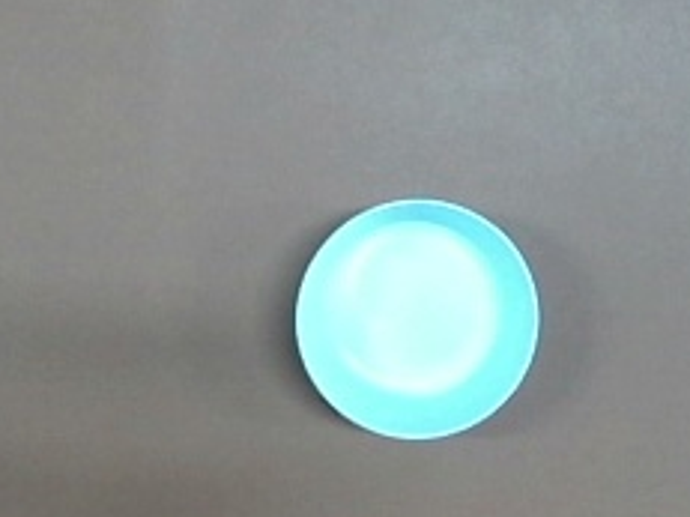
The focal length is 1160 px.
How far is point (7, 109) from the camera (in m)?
0.60
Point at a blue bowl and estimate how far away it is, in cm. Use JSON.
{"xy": [419, 291], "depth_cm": 60.1}
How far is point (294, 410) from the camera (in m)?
0.63
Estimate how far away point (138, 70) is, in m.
0.60
